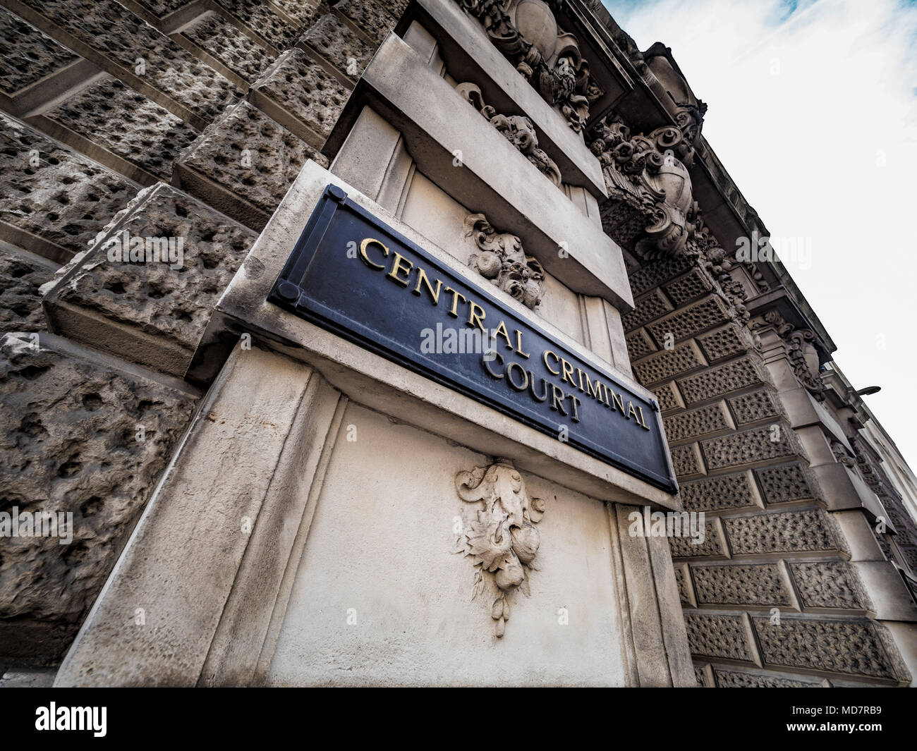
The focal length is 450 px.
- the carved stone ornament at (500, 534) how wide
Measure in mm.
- 208 mm
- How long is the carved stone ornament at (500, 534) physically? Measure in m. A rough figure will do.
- 0.46 m
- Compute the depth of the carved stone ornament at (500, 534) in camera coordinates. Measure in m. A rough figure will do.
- 1.18 m
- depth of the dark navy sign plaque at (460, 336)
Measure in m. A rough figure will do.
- 1.24 m
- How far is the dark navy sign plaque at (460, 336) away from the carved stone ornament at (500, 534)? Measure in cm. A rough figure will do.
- 53 cm
